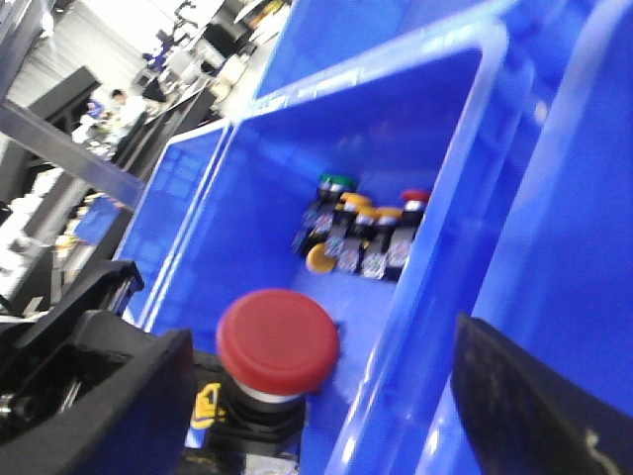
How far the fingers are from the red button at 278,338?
2.8 centimetres
